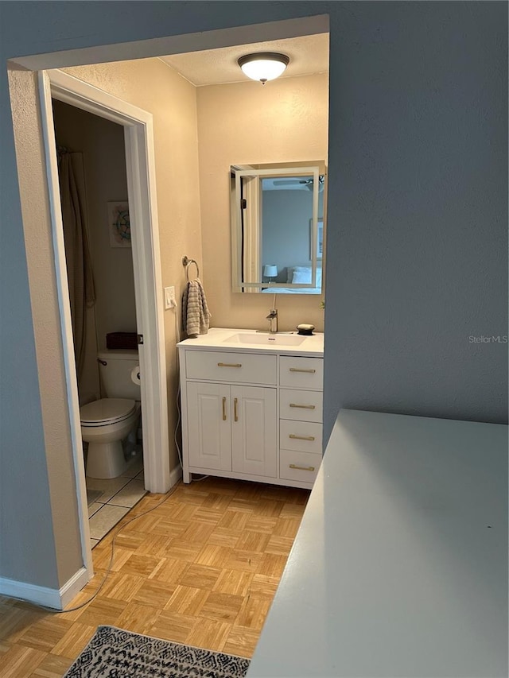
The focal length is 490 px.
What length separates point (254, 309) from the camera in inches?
126

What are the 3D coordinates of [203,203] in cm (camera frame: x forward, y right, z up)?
(317, -33, 87)

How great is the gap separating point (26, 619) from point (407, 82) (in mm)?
2253

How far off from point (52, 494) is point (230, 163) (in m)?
2.16

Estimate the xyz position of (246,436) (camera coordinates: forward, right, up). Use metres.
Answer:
(2.82, -0.04, -0.56)

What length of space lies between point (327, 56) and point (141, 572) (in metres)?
2.69

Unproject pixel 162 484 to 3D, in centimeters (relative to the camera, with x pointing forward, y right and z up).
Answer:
(288, -54, -85)

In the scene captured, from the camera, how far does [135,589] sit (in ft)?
6.90

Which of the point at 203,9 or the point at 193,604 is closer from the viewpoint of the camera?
the point at 203,9

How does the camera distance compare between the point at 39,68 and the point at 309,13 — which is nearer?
the point at 309,13

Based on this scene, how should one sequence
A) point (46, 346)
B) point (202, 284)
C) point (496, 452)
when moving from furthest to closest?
1. point (202, 284)
2. point (46, 346)
3. point (496, 452)

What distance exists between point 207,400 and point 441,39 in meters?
2.09

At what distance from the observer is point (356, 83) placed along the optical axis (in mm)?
1271

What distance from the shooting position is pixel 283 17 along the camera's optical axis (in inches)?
50.3

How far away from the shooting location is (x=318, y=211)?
9.71 feet

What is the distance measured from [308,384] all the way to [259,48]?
1.72 meters

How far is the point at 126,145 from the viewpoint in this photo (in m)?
2.51

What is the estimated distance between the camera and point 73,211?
10.6 feet

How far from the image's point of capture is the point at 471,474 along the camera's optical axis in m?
1.05

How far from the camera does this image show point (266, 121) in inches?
117

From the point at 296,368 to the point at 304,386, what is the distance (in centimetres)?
11

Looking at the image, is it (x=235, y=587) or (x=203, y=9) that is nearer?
(x=203, y=9)

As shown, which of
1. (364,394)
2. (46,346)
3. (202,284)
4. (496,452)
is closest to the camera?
(496,452)
